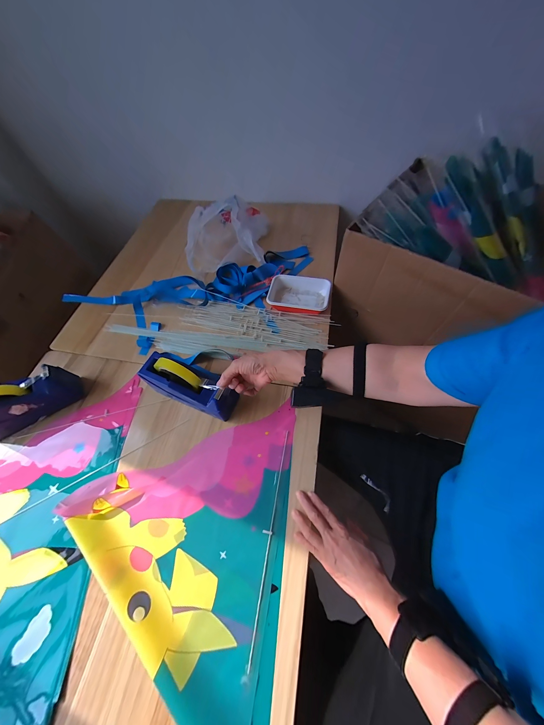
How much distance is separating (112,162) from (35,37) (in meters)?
0.328

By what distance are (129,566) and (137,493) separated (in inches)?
4.53

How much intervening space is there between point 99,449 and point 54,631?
0.936ft

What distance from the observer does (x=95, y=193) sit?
1.127 m

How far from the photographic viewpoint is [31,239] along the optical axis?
0.858 metres

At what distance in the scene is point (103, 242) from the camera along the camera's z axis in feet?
4.459

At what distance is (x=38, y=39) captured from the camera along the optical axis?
66.1 cm

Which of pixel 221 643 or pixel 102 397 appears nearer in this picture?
pixel 221 643

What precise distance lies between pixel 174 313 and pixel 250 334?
25.2cm

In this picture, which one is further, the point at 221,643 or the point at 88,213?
the point at 88,213

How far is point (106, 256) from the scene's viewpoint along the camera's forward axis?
140.5cm

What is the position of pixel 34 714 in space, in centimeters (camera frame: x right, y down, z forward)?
(-34.3, 50.8, 33.9)

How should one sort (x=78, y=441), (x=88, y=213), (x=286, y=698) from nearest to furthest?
(x=286, y=698), (x=78, y=441), (x=88, y=213)

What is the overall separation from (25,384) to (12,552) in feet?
1.060

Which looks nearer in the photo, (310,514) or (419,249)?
(310,514)

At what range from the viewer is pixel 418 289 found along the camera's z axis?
55.0 centimetres

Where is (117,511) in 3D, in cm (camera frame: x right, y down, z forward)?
(-30.3, 29.1, 46.0)

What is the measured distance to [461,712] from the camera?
22.0 cm

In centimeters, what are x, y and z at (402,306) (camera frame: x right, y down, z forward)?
(34.2, -14.7, 61.4)

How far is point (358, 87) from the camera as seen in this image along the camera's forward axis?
29.7cm

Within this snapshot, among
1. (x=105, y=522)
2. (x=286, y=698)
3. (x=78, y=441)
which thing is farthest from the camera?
(x=78, y=441)

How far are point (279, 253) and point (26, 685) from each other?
1.055 meters

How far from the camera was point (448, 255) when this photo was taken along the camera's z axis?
49.6cm
